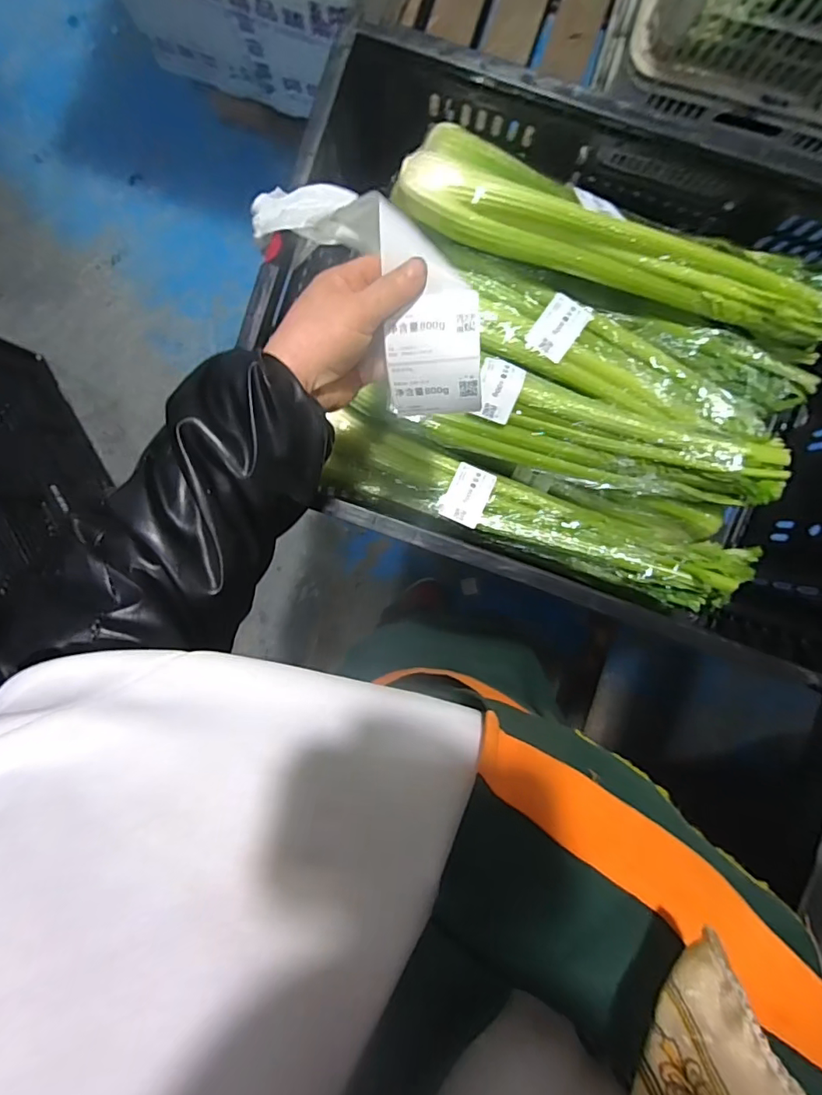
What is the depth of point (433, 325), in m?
0.32
